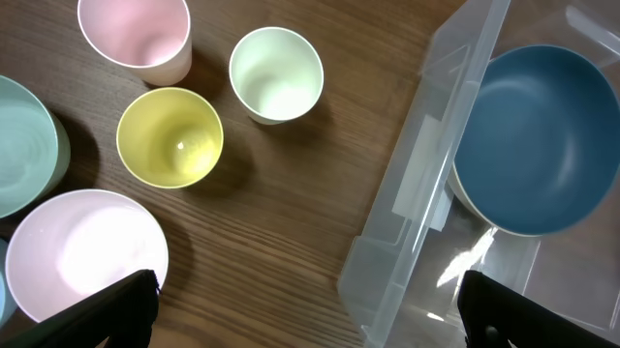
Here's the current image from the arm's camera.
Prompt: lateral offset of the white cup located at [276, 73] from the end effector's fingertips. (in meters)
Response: left 0.04

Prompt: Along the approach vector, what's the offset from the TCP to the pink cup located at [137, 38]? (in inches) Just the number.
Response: 10

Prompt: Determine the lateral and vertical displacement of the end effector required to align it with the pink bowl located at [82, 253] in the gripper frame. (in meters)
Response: left 0.21, then down 0.12

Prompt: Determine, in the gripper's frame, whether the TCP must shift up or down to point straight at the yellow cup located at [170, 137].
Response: down

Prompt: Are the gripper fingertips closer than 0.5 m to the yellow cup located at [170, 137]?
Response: Yep

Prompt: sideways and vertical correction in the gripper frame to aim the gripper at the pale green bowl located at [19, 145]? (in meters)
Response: left 0.27, then down 0.03

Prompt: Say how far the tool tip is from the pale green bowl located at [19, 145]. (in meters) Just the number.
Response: 0.33

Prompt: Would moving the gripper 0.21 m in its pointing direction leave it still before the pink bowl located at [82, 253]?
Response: Nope

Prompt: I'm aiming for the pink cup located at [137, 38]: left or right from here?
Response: left

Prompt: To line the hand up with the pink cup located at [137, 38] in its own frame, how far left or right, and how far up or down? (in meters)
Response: left 0.17, then up 0.06

